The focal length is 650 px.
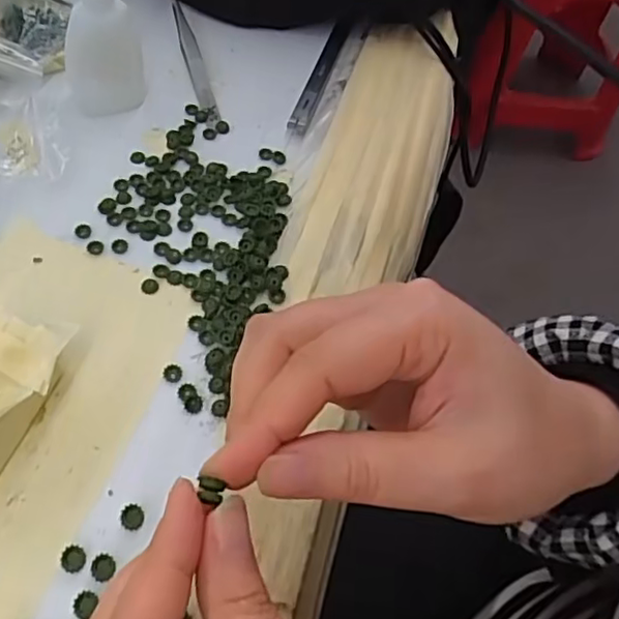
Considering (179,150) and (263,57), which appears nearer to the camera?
(179,150)

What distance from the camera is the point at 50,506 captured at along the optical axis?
0.248 metres

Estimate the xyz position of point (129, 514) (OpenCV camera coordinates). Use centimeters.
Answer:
(-6.9, 7.8, 25.0)

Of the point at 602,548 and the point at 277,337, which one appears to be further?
the point at 602,548

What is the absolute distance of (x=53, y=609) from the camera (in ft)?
0.757

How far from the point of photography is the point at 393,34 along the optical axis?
17.21 inches

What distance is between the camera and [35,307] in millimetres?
289

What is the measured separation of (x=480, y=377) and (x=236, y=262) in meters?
0.148

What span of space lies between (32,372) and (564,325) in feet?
0.708

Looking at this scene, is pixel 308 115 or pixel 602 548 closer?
pixel 602 548

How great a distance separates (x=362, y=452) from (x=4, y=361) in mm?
142

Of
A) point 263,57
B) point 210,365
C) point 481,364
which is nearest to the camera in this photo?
point 481,364

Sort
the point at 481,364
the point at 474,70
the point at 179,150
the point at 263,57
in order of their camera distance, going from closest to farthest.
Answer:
the point at 481,364
the point at 179,150
the point at 263,57
the point at 474,70

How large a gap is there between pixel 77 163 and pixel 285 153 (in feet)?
0.387

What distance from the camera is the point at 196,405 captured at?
278mm

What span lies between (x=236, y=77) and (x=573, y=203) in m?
1.347

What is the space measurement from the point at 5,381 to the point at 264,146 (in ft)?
0.661

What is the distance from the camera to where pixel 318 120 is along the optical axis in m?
0.386

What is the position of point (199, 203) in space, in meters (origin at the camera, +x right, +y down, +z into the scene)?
(-0.059, -0.057, 0.338)

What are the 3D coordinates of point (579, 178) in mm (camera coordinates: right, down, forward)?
(616, -309, 1565)

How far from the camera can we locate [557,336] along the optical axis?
28.6 cm

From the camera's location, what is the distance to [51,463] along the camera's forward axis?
256mm

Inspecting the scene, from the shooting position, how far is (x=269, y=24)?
0.430 m
